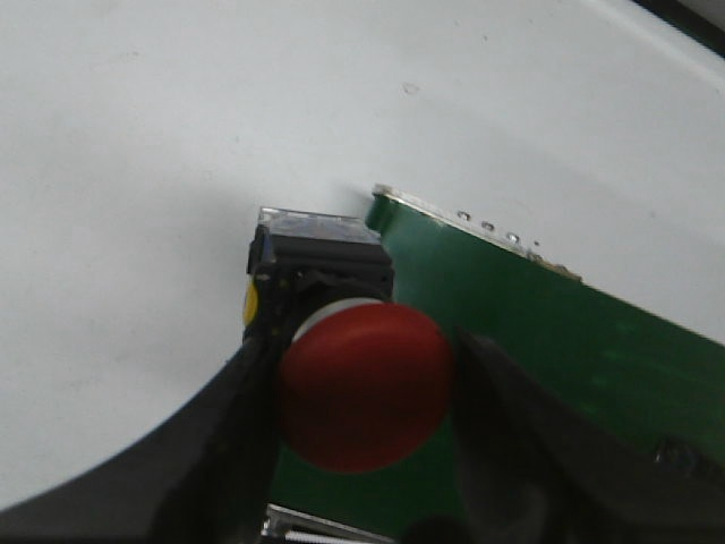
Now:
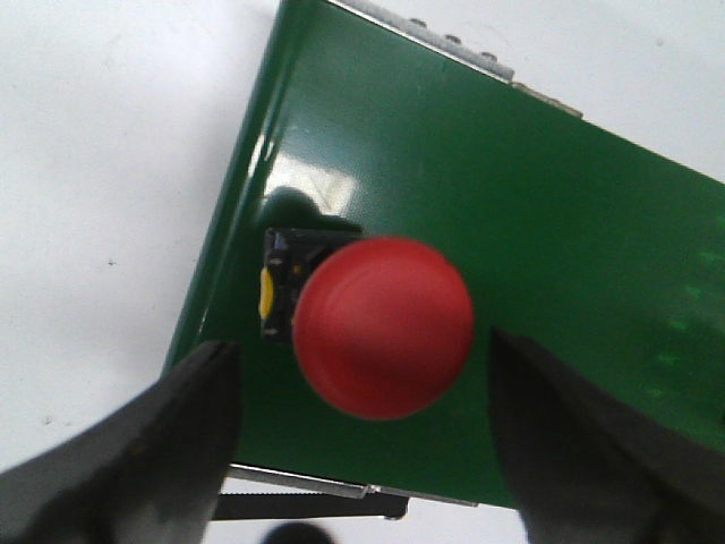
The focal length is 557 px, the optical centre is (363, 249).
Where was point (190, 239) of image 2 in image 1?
hidden
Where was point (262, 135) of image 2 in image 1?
hidden
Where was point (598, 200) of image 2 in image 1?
[593, 343]
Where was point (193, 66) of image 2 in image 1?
hidden
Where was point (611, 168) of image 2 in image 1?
[603, 320]
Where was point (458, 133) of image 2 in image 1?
[488, 290]
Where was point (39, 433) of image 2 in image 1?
hidden
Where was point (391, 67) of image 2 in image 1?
[443, 245]
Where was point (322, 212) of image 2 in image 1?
hidden
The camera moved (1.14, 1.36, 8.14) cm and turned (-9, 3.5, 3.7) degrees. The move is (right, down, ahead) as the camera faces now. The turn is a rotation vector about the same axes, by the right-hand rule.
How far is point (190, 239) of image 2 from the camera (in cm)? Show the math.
Same point in image 1: hidden, so can't triangulate
Depth by eye: about 24.2 cm
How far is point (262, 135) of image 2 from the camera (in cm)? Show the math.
Same point in image 1: hidden, so can't triangulate
Depth by eye: about 17.6 cm
